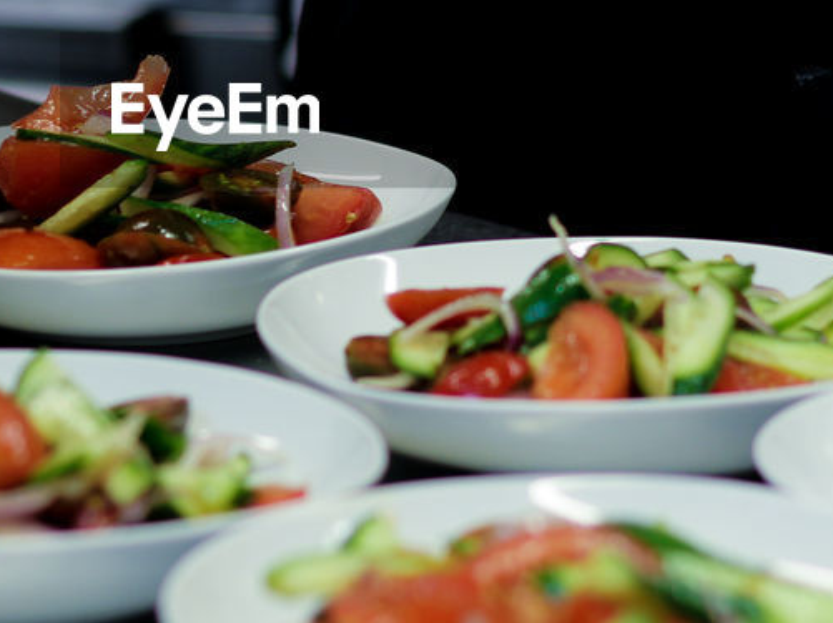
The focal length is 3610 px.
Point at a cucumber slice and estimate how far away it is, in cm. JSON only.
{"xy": [168, 152], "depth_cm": 127.2}
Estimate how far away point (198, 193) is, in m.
1.28
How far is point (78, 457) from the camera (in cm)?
97.6
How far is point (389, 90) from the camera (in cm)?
158.2
